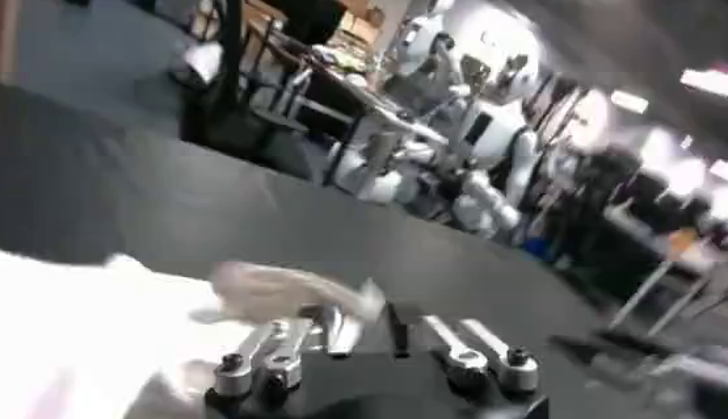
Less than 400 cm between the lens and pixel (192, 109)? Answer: Yep
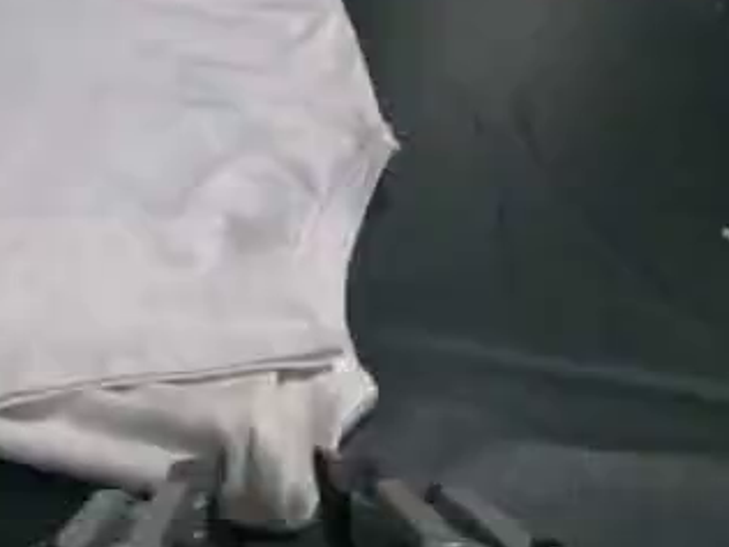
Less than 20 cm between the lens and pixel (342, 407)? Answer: Nope
